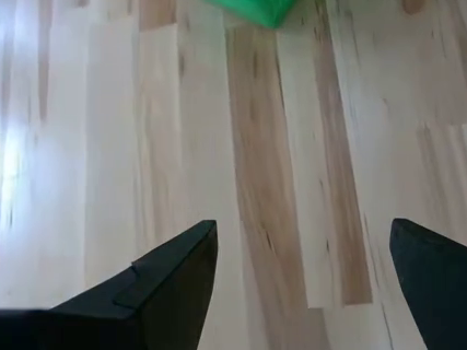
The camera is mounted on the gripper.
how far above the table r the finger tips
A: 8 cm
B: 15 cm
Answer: B
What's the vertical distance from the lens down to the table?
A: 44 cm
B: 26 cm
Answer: B
